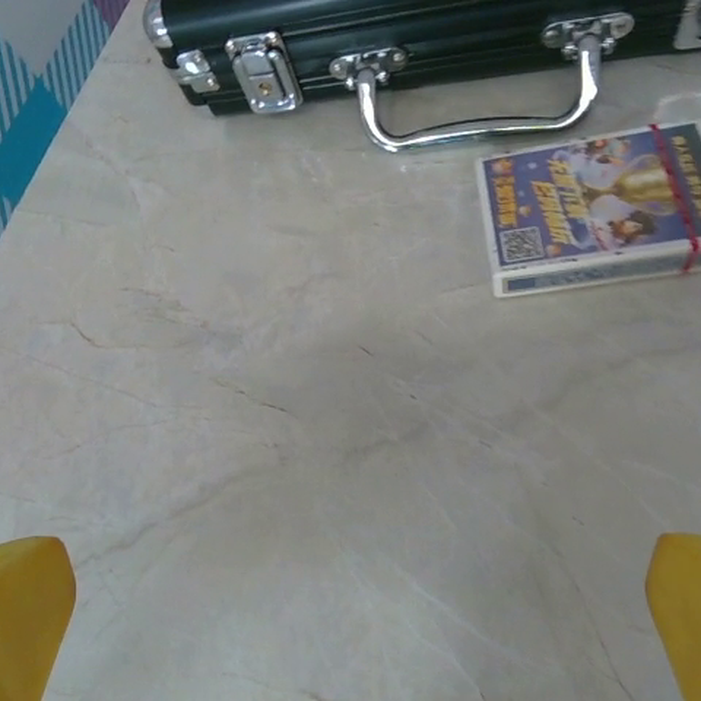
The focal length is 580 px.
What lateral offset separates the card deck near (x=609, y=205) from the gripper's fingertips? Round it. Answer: Right by 10 cm
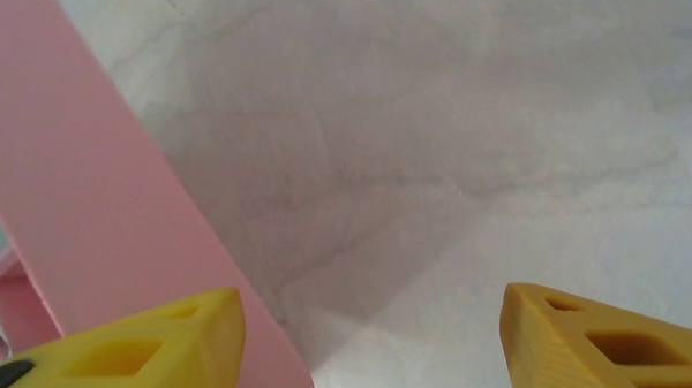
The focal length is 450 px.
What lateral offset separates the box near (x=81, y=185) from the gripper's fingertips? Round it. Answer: Left by 7 cm
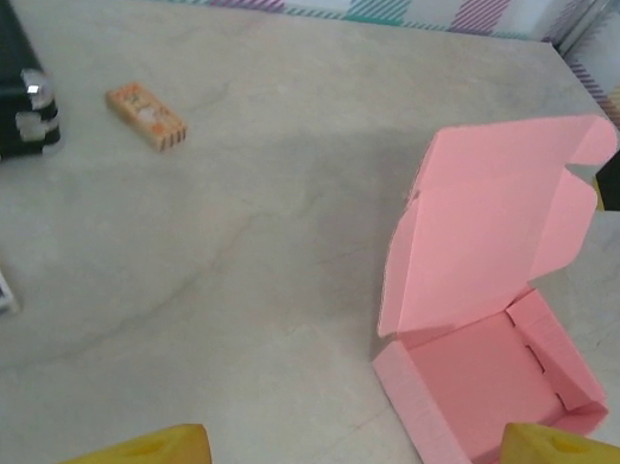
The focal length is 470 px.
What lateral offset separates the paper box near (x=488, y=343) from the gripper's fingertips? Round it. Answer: Right by 12 cm
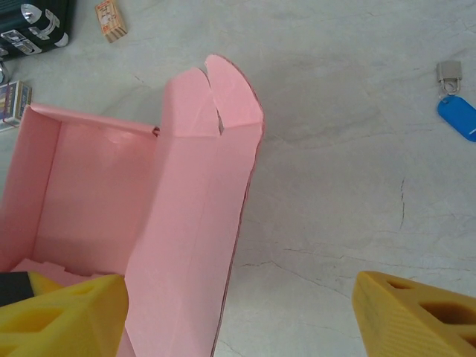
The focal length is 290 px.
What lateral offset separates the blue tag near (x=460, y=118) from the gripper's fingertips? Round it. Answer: Right by 19 cm
